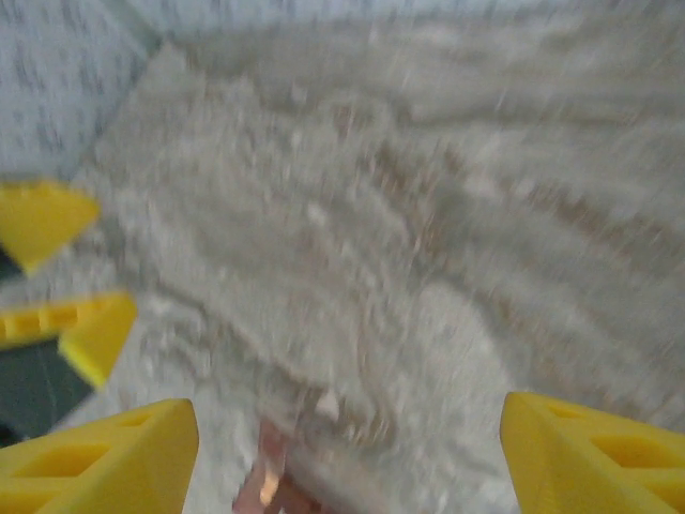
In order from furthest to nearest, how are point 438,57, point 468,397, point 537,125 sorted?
point 438,57 > point 537,125 > point 468,397

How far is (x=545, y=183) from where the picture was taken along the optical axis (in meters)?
0.337

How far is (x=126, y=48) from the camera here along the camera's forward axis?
70.8cm

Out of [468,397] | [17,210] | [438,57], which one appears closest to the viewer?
[17,210]

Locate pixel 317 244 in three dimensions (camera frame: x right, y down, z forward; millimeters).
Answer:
(-25, -12, 399)

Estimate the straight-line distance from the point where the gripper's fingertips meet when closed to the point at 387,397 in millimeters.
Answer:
234

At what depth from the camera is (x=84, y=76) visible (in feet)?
2.172

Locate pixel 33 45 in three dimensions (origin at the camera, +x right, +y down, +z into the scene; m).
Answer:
(-0.448, -0.306, 0.598)

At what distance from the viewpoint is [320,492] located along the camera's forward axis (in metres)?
0.305

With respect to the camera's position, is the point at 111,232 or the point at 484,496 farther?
the point at 111,232

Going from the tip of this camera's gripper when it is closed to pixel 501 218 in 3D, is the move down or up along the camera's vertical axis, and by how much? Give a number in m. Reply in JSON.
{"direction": "up", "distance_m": 0.067}

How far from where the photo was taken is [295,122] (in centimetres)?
48.2

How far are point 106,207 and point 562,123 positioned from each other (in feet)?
1.787

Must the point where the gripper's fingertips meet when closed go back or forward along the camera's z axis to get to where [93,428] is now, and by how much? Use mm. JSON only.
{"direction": "back", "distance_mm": 18}

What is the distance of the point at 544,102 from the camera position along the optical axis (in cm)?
37.0

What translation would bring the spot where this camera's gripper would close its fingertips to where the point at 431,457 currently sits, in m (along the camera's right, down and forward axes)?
(0.059, 0.103, 0.193)

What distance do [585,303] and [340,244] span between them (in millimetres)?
203

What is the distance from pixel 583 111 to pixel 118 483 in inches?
15.94

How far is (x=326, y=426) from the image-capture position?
32.3 cm

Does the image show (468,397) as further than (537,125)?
No

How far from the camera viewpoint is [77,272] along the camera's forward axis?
1.707 ft

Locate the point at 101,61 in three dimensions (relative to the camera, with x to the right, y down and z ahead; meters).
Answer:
(-0.399, -0.322, 0.679)

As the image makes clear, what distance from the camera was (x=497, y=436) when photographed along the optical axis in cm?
27.7

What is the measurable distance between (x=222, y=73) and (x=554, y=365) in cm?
54.9

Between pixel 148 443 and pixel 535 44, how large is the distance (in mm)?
460

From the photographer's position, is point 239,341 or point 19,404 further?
point 239,341

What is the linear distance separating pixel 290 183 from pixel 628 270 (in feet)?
1.022
